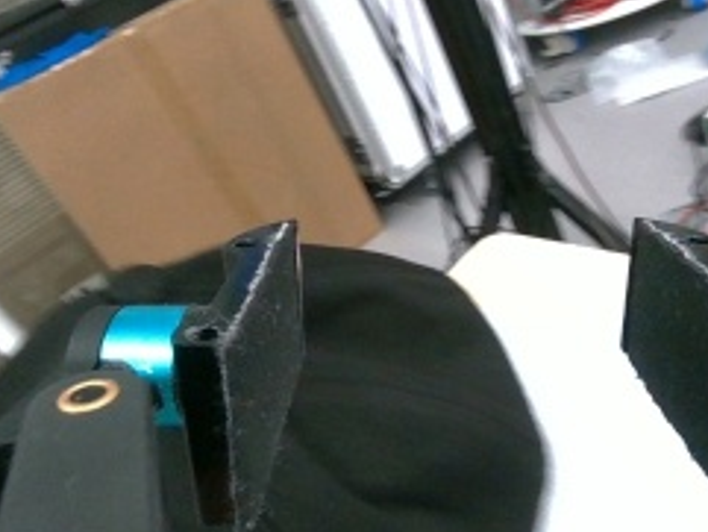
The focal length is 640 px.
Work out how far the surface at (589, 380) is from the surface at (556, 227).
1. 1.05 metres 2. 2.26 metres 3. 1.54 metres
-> 1
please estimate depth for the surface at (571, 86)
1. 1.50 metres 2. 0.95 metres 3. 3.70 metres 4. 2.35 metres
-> 4
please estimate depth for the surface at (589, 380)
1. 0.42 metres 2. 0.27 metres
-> 1
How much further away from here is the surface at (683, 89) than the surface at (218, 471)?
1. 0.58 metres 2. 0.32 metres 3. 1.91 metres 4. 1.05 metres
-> 3
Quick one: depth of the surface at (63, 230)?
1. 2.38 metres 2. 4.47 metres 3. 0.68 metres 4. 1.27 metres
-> 1
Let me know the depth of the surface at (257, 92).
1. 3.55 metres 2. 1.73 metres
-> 2
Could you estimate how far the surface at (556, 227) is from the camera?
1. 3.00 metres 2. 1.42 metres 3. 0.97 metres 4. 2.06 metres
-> 2
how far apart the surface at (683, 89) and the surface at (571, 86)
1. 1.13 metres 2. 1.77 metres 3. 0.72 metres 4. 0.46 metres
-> 4
